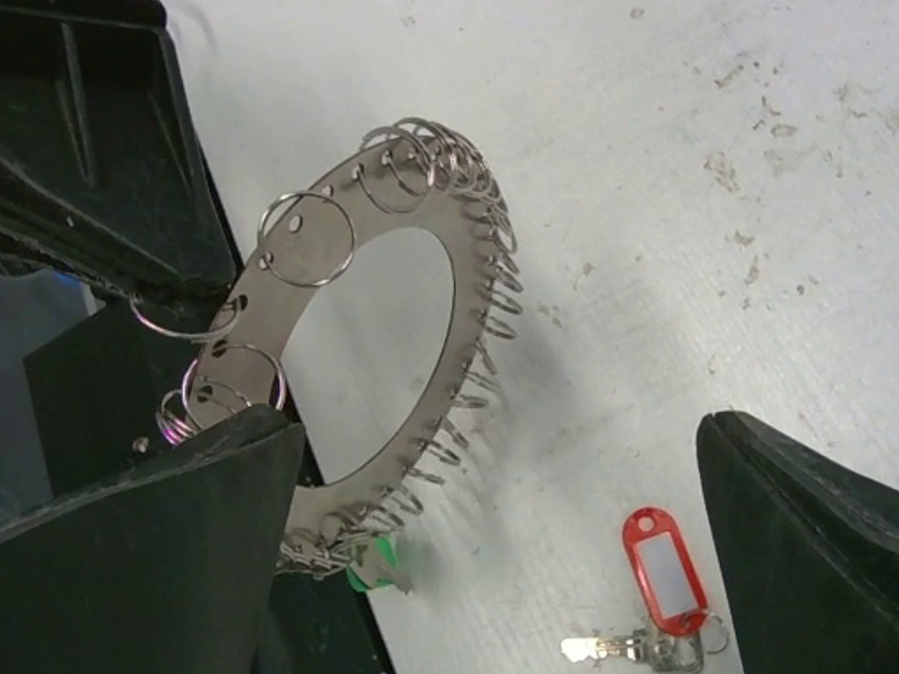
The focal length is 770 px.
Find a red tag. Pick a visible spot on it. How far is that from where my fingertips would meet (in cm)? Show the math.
Where the fingertips would meet: pixel (494, 423), depth ≈ 14.9 cm
Red tag: pixel (667, 581), depth ≈ 29.4 cm
Ahead = object depth - fingertip depth = 29.4 - 14.9 = 14.5 cm
Right of the fingertips ≈ 6.4 cm
Down from the fingertips ≈ 7.9 cm
Distance = √(ahead² + right² + down²) = √(14.5² + 6.4² + 7.9²) = 17.7 cm
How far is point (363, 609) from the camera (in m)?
0.325
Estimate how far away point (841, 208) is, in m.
0.322
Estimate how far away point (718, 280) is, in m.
0.327
